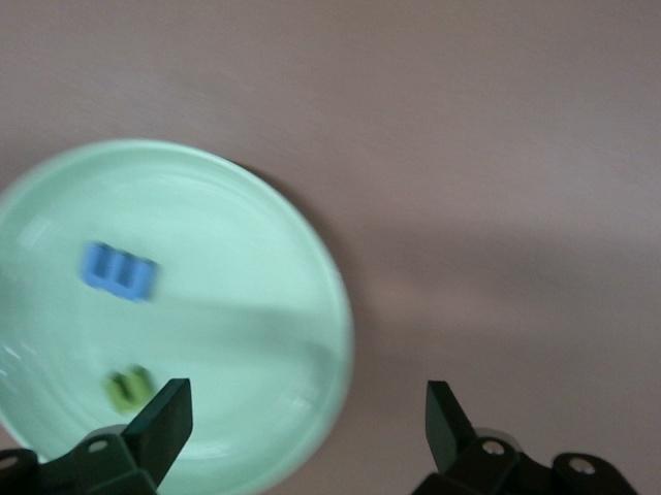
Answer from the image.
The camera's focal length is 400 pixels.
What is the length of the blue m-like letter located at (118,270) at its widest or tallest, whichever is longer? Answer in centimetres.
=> 3.9
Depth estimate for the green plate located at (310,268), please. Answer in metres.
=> 0.207
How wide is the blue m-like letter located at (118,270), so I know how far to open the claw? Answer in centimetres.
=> 2.4
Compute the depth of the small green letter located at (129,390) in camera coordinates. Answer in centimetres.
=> 23.1
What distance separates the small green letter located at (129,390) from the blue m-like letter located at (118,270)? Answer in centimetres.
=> 7.2
